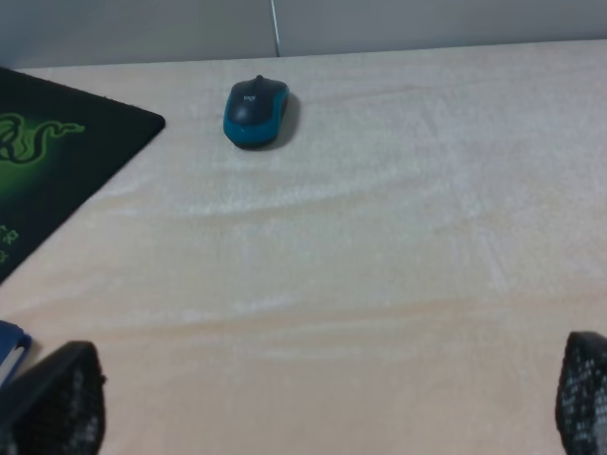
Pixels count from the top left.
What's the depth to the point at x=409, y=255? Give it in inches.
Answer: Estimated at 18.1 inches.
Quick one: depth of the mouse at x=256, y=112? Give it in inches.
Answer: Depth: 21.5 inches.
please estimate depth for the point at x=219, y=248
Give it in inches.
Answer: The camera is 19.0 inches from the point at x=219, y=248.
